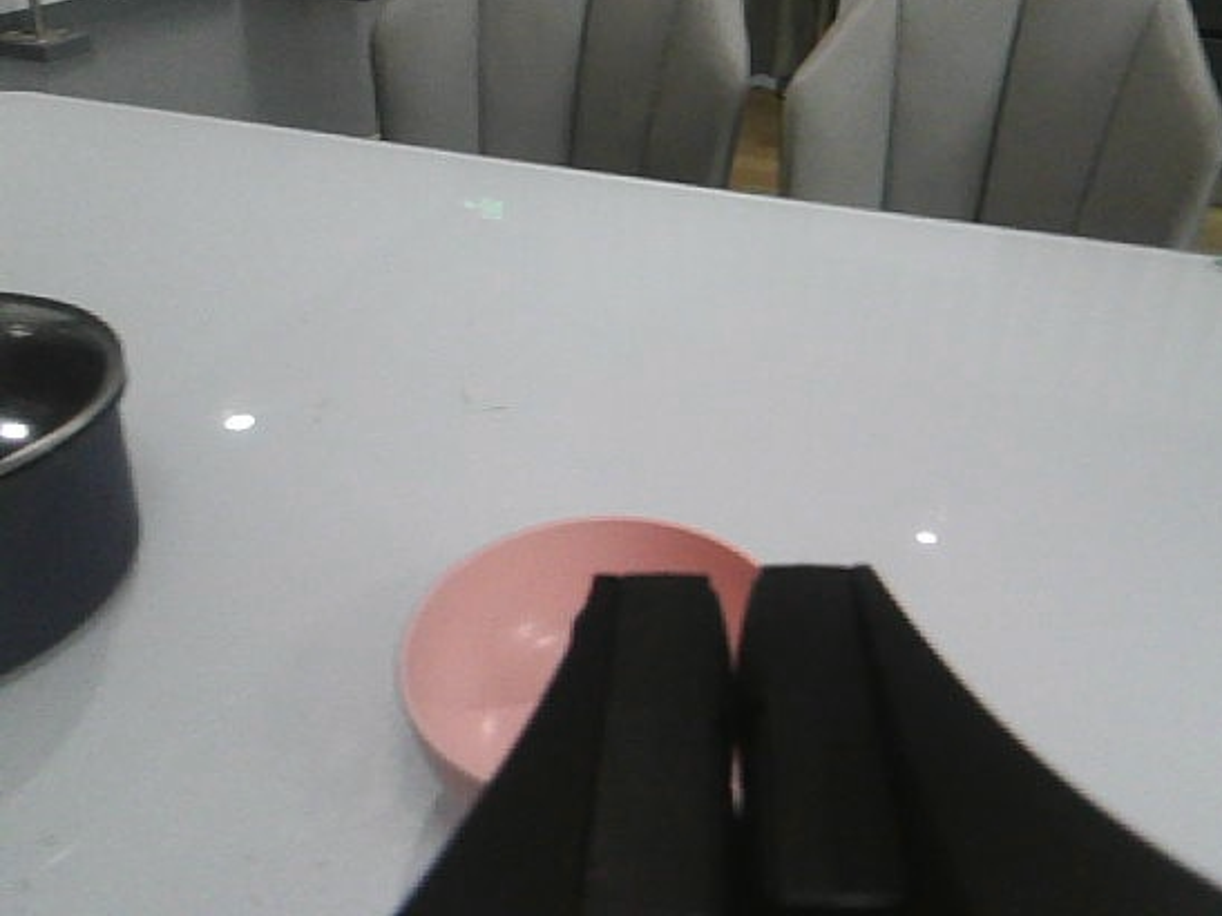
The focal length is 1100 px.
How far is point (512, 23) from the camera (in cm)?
141.7
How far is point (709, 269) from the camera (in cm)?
79.0
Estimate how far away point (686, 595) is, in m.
0.107
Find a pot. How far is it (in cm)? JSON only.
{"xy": [68, 485], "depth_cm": 40.0}
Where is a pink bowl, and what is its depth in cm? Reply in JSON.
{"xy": [483, 649], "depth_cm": 39.8}
